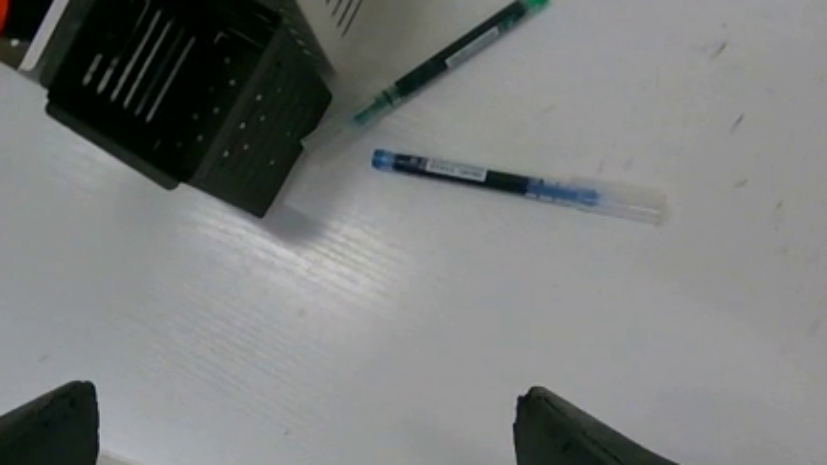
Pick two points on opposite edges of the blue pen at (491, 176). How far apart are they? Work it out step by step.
Physical size ≈ 14.4 cm
Edge pixels: (374, 155), (664, 208)
Size in pixels = √((664 - 374)² + (208 - 155)²) = 295 px
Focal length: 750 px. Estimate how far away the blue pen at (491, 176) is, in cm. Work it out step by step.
Distance = focal length · physical size / size in pixels = 750 · 14.4 / 295 = 36.6 cm
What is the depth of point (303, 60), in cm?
32.0
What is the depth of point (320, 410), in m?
0.39
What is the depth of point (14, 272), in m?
0.43
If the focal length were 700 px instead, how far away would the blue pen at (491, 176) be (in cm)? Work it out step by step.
Distance = focal length · physical size / size in pixels = 700 · 14.4 / 295 = 34.2 cm
